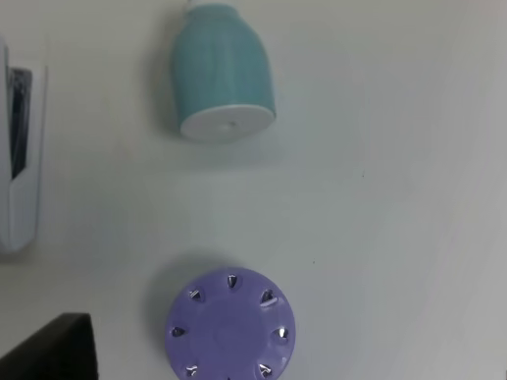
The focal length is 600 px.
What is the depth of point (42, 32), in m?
0.439
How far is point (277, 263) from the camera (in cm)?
41.1
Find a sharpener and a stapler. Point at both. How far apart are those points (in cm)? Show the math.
Sharpener: at (222, 70), depth ≈ 34.3 cm
Stapler: at (11, 159), depth ≈ 39.3 cm
Difference across the image ≈ 15.1 cm
Depth difference = 39.3 - 34.3 = 5.0 cm
Distance = sqrt(difference across the image^2 + depth difference^2) = sqrt(15.1^2 + 5.0^2) = 15.9 cm
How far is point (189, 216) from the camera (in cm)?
41.5
